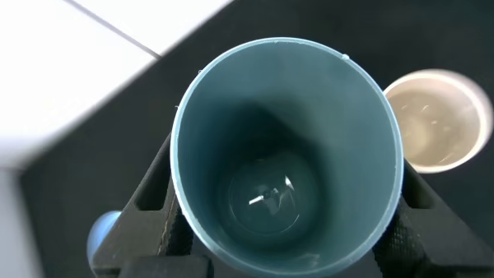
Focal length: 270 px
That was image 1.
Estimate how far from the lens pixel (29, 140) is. 18.5 inches
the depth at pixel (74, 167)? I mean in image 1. 18.8 inches
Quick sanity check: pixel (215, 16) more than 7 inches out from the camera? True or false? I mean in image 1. true
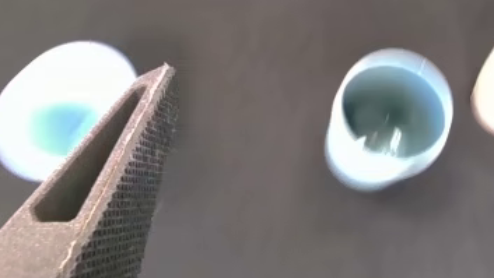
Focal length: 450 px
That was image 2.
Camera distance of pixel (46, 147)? 12.0 inches
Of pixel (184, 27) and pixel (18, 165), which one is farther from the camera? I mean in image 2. pixel (184, 27)
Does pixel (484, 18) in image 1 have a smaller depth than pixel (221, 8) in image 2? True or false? true
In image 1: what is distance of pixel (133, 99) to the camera 17.6 inches
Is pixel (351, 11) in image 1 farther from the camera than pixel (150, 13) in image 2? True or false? false
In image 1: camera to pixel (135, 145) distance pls 16.9 inches
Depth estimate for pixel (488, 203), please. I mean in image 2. 13.1 inches
